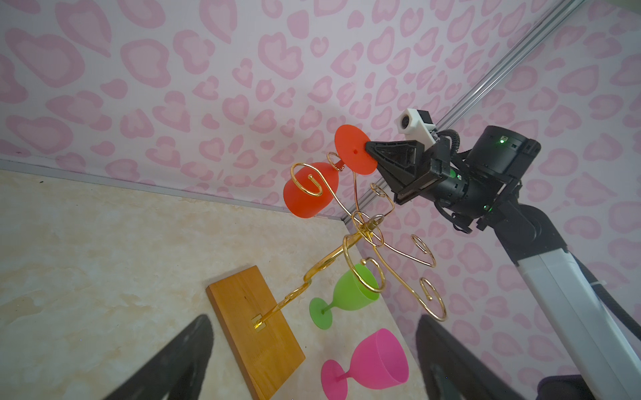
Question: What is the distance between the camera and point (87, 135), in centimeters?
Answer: 40.9 cm.

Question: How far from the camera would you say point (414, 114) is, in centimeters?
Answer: 36.7 cm.

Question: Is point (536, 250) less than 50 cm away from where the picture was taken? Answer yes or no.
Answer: Yes.

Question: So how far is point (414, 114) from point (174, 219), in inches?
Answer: 20.4 in.

